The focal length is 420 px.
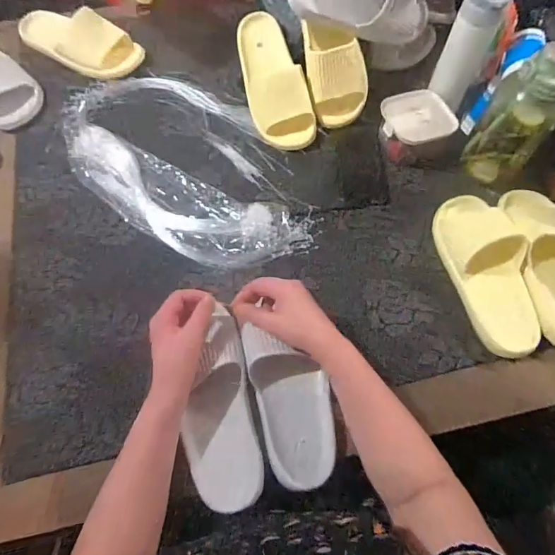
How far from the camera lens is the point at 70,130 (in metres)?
0.726

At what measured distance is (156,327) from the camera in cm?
49.2

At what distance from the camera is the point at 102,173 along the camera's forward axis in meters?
0.697

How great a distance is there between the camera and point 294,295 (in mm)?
509

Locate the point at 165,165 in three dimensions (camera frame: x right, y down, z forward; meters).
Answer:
(-0.193, -0.193, 0.716)

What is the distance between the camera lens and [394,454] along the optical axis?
45.8 cm

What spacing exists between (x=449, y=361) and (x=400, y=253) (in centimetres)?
17.7

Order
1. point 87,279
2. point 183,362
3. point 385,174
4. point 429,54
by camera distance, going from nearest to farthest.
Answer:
point 183,362 < point 87,279 < point 385,174 < point 429,54

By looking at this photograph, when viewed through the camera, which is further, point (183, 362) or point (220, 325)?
point (220, 325)

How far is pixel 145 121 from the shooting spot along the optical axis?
0.753m

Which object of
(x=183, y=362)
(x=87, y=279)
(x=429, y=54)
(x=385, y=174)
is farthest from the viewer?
(x=429, y=54)

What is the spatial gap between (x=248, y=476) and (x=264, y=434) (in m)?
0.051

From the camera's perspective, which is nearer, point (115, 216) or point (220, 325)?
point (220, 325)

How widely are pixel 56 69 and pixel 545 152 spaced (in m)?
0.884

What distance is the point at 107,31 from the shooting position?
78.8 centimetres

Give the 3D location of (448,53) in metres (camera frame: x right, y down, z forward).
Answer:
(0.276, -0.361, 0.670)

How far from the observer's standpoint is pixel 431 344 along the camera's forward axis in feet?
1.956

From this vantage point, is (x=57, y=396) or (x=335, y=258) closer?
(x=57, y=396)

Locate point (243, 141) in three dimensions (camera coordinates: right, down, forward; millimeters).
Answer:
(-60, -243, 744)

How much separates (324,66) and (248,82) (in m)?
0.135

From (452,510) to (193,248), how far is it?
47.0 centimetres

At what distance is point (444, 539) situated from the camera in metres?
0.375

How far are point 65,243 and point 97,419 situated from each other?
280mm
